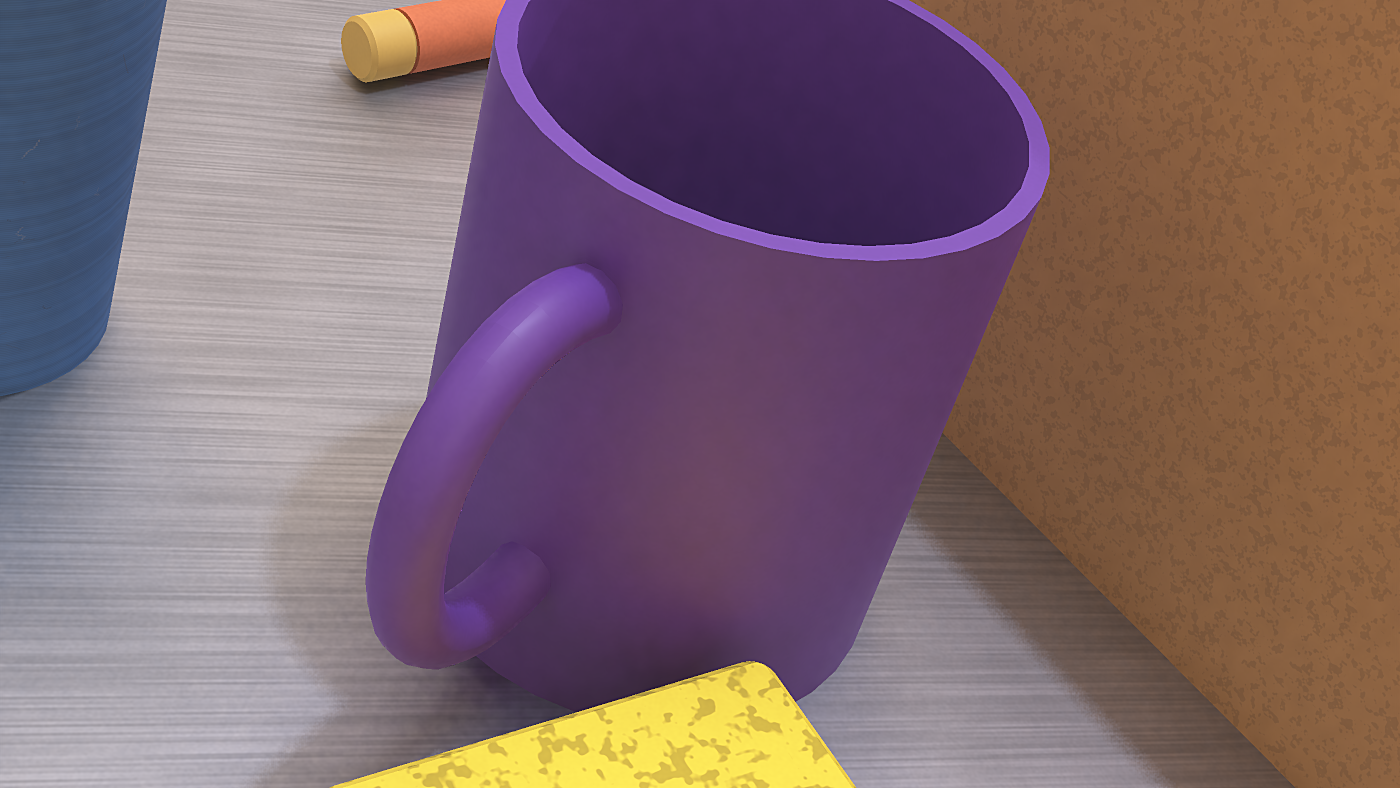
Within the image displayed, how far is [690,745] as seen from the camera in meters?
0.263

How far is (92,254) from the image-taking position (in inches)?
12.20

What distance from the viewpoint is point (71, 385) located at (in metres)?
0.323

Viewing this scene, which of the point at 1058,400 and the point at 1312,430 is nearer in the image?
the point at 1312,430

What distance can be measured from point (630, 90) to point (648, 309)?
70 millimetres

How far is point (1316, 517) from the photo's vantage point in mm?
302

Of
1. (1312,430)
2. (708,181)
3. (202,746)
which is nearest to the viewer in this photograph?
(202,746)

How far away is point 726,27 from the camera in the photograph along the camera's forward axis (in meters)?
0.303

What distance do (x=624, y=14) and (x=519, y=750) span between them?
0.113 meters

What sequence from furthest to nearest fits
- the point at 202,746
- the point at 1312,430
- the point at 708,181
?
the point at 708,181
the point at 1312,430
the point at 202,746

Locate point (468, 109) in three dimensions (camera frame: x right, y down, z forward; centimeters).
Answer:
(-5.0, -6.1, 41.4)

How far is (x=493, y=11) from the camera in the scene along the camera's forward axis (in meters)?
0.422

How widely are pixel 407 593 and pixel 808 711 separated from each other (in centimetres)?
8.8

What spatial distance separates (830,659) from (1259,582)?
7.2 centimetres

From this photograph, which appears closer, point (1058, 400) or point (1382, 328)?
point (1382, 328)

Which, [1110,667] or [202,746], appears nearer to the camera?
[202,746]

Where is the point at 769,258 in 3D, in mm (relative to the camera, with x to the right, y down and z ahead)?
(9, -17, 238)

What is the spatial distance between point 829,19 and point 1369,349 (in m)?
0.096

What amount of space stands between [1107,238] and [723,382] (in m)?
0.100

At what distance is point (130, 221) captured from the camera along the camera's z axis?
0.359m

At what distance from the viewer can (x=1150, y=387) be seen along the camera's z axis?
12.72 inches

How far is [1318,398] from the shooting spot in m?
0.296

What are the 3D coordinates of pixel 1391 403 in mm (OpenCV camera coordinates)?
(103, 1, 286)
